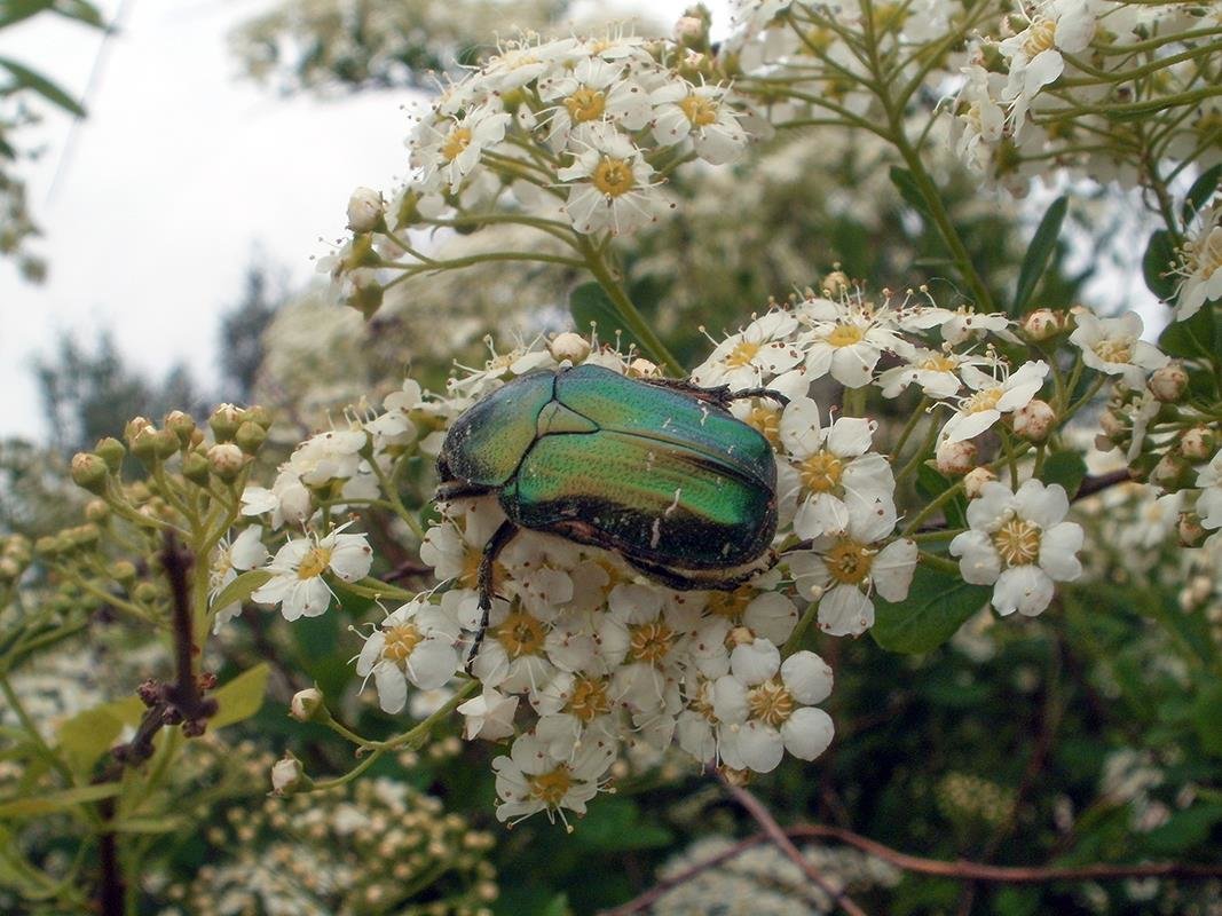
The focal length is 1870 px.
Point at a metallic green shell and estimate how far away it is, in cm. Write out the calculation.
Position in the image: (620, 468)
Opposite edges: (454, 424), (773, 507)
Span in pixels = sqrt((773 - 454)^2 + (507 - 424)^2) = 330 px
True span: about 1.7 cm
Distance = focal length * true span / span in pixels = 1870 * 1.7 / 330 = 9.6 cm
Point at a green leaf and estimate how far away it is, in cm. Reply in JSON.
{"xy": [927, 612], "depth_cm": 10.2}
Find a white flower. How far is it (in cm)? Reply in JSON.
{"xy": [835, 472], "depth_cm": 9.4}
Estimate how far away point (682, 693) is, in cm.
9.5
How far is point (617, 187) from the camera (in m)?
0.11
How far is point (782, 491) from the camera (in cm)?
9.5
